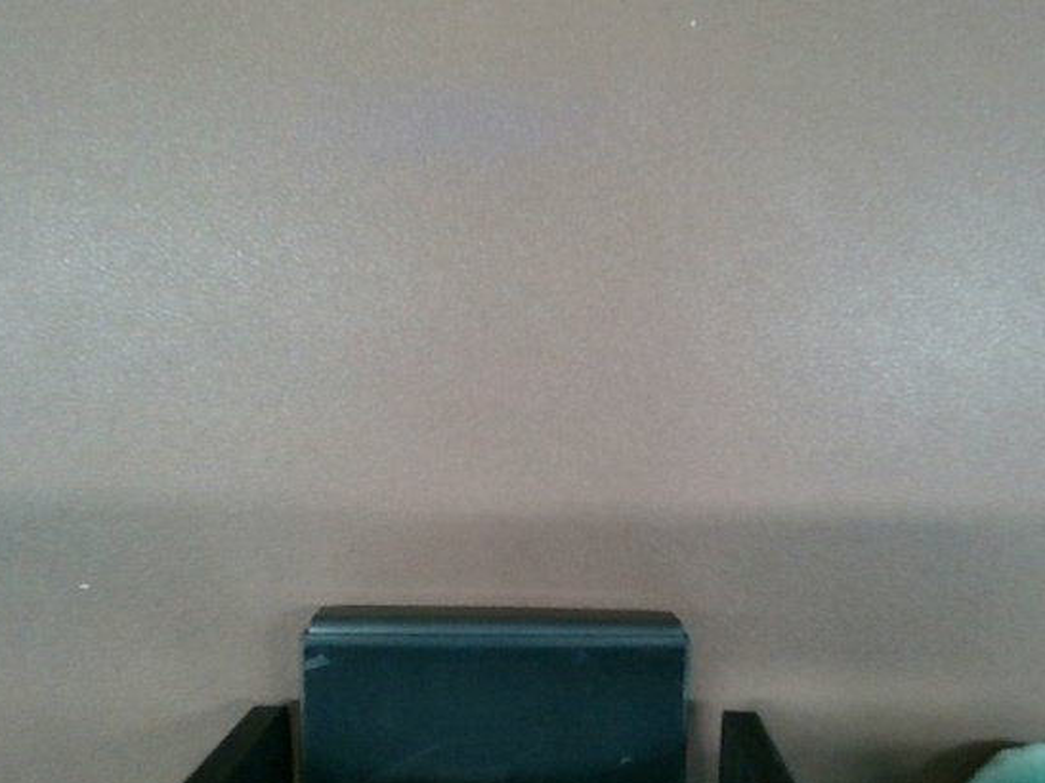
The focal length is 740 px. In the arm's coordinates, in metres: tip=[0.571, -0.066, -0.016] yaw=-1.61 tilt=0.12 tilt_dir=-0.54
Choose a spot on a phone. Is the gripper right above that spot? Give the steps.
Phone: pixel (493, 755)
Going straight down, the gripper lands at: (512, 730)
Gap right in the image ~ -0.003 m
Gap up in the image ~ 0.006 m, after correcting for the viewing angle (in raw pixels, the point is below the landing spot)
Image right, in the arm's axes = (cos(yaw), sin(yaw)) = (cos(-1.61), sin(-1.61)) = (-0.039, -0.999)
Image up, in the arm's axes = (-sin(yaw), cos(yaw)) = (0.999, -0.039)
Move = gap right * image right + gap up * image up = -0.003 * (-0.039, -0.999) + 0.006 * (0.999, -0.039) = (0.006, 0.003) m
Target = tip + move = (0.571, -0.066) + (0.006, 0.003) = (0.577, -0.063) m
Distance to move = sqrt(0.006**2 + 0.003**2) = 0.007 m
Lined up (within 0.02 m)? 0.007 < 0.02, so yes
